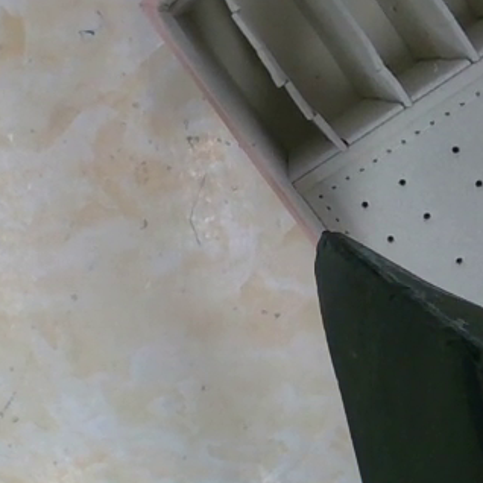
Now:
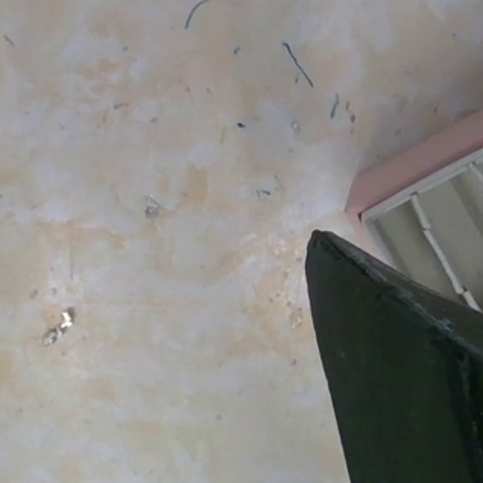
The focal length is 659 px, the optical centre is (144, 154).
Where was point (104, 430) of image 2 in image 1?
out of view
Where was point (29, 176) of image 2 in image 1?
out of view
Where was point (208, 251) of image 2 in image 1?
[36, 111]
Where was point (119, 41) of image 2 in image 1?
out of view
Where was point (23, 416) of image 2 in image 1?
out of view
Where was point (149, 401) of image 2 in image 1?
out of view
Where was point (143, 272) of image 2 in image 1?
out of view
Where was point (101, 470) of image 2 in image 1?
out of view
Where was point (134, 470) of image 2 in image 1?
out of view
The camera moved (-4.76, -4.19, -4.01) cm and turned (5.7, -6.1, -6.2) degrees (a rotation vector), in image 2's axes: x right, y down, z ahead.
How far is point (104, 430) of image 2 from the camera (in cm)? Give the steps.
Match in image 1: out of view, so can't triangulate
Depth by eye ~ 36.0 cm
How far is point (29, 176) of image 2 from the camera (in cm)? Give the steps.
Match in image 1: out of view, so can't triangulate
Depth by eye ~ 35.8 cm
